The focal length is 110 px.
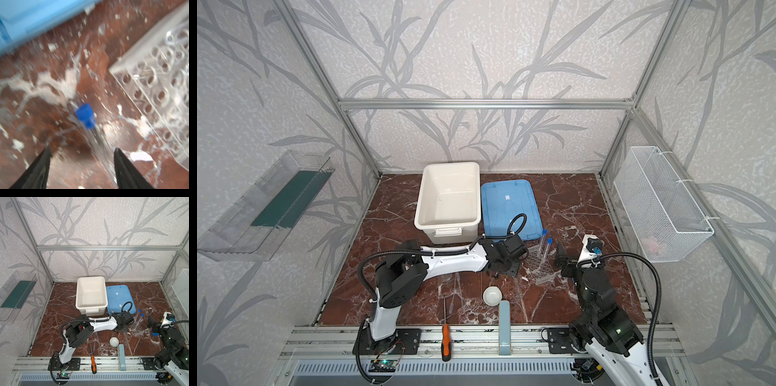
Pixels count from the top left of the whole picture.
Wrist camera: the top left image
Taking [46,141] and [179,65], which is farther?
[179,65]

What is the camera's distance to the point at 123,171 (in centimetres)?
7.0

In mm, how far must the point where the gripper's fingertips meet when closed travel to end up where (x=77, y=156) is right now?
21

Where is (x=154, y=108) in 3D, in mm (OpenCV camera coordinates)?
(64, 14, 125)

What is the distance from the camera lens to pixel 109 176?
12.2 cm

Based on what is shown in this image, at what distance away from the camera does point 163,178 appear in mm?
138

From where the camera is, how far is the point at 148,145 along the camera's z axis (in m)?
0.129

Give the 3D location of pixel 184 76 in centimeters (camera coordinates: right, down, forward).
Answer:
(9.7, -1.9, 13.0)

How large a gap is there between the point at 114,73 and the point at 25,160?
121mm

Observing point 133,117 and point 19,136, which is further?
point 133,117

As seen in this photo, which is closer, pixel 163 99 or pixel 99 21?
pixel 99 21

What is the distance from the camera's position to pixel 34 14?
8.5cm

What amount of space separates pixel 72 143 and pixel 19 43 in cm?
10.2

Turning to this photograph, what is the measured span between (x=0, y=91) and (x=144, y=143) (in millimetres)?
158

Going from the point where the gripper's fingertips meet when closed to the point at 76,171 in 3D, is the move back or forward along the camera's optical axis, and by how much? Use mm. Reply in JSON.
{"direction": "forward", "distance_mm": 19}

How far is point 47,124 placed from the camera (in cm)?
10.1

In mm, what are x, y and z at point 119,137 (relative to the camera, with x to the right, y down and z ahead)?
(26, 44, 120)

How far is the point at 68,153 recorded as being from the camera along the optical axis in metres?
0.108

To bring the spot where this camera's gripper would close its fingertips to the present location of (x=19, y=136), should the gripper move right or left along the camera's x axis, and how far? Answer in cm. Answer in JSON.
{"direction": "left", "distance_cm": 6.1}

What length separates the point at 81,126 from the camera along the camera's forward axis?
0.109 m

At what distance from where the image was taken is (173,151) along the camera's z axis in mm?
136

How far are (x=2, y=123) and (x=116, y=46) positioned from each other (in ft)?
0.432

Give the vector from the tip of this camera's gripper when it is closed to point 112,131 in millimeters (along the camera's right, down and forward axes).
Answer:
(31, -14, 24)

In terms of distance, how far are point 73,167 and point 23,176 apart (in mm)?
62

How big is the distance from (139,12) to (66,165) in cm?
16.5
